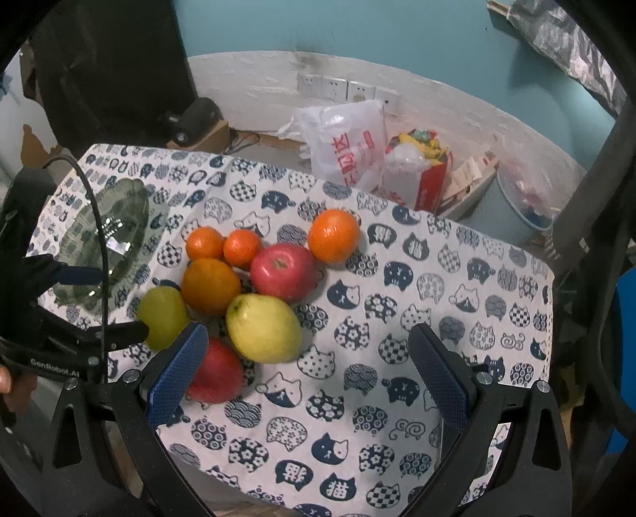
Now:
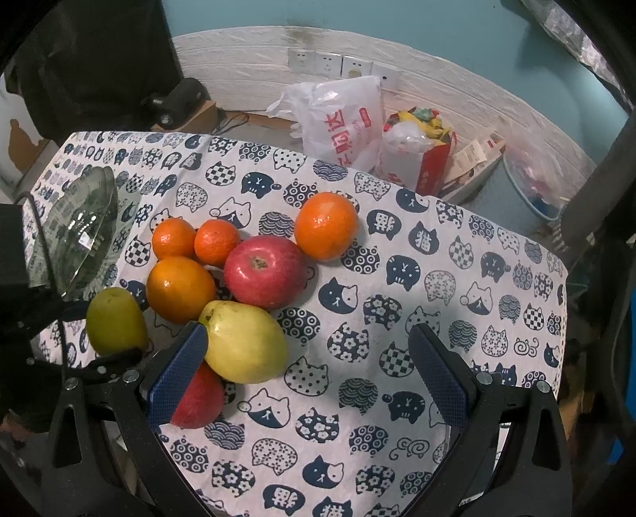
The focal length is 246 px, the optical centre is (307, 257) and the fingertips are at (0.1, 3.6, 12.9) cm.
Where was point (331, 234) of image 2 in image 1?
[337, 243]
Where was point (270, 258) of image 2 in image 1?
[289, 260]
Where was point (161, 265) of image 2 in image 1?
[195, 265]
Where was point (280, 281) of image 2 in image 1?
[296, 279]
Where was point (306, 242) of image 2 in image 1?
[317, 249]
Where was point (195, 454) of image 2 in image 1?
[214, 432]
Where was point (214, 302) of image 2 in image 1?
[241, 295]
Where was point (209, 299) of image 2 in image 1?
[236, 294]
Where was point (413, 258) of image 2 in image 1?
[406, 263]
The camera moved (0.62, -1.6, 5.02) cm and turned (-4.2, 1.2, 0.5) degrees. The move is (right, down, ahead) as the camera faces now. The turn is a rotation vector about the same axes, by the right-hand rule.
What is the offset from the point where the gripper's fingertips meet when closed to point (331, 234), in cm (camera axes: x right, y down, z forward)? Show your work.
In image 1: (337, 243)
Lens distortion: too large to triangulate
Depth by eye ≈ 20.7 cm
Right of the camera = (x - centre x) · depth / focal length = (331 - 307) · 20.7 / 246 = 2.0 cm
Down from the camera = (y - centre y) · depth / focal length = (234 - 257) · 20.7 / 246 = -1.9 cm
From the fingertips = (right, down, depth) - fingertips = (2.0, -1.9, 20.7) - (0.1, 3.6, 12.9) = (1.9, -5.5, 7.8) cm
Would closing now pinch that exact spot? no
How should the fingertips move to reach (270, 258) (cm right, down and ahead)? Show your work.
In image 1: (289, 260)
Lens distortion: small
With the camera's turn undone = (289, 260) rotated by (4.2, -1.2, -0.5) degrees = (284, 242)
Disparity in y = 242 - 258 = -16 px
Pixels from centre = 242 - 257 = -15 px
Depth = (focal length · move down - pixels from centre · move ahead) / disparity = (246 · (-1.6) - (-15) · 5.02) / (-16) = (-393.6 - (-75.3)) / (-16) = -318.3 / (-16) = 19.9 cm
Right of the camera = (x - centre x) · depth / focal length = (270 - 307) · 19.9 / 246 = -3.0 cm
Down from the camera = (y - centre y) · depth / focal length = (258 - 257) · 19.9 / 246 = 0.1 cm
From the fingertips = (right, down, depth) - fingertips = (-3.0, 0.1, 19.9) - (0.1, 3.6, 12.9) = (-3.1, -3.5, 7.0) cm
Would closing now pinch that exact spot? no
